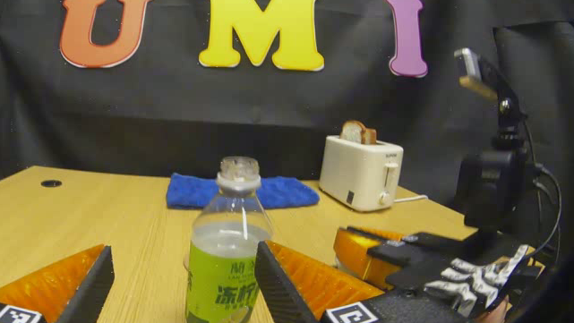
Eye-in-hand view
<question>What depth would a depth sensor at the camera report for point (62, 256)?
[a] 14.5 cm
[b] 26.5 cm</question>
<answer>b</answer>
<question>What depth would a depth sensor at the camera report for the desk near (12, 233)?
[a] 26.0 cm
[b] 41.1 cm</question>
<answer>a</answer>
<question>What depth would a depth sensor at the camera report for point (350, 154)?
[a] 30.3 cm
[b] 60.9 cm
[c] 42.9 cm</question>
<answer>b</answer>
